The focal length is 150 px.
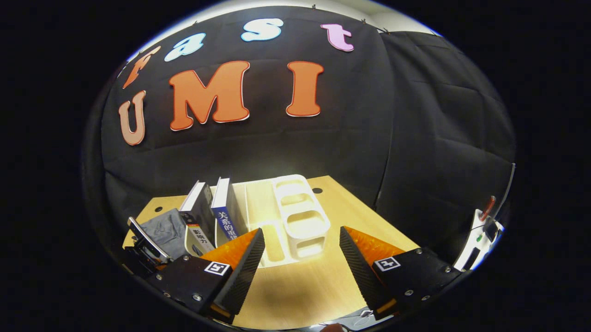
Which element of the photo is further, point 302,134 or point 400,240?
point 302,134

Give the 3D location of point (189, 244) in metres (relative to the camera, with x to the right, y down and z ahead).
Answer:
(-0.274, 0.217, 0.257)

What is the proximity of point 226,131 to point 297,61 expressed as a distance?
493 mm

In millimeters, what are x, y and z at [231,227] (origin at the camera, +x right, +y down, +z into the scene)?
(-140, 141, 276)

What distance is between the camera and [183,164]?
0.593 metres

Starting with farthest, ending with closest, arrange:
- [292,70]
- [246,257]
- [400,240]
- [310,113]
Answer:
1. [310,113]
2. [292,70]
3. [400,240]
4. [246,257]

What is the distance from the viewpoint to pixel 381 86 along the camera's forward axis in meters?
0.635

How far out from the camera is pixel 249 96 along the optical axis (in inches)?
20.80

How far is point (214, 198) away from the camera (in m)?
0.279

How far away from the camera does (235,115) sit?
0.548 metres

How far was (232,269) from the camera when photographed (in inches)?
2.64

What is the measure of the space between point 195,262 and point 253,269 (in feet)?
0.162

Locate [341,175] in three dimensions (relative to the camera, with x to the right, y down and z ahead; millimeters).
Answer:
(282, 42, 891)

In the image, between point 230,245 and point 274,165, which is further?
point 274,165

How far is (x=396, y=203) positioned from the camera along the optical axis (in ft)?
2.670

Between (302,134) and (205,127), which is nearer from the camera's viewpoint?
(205,127)

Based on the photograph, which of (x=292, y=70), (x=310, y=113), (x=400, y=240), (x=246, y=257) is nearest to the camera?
(x=246, y=257)

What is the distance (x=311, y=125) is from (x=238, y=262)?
0.698 meters

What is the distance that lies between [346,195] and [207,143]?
2.299 feet

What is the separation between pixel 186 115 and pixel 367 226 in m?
0.876

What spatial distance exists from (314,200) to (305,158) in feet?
1.374

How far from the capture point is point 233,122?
22.43 inches

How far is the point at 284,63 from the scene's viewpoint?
1.602ft
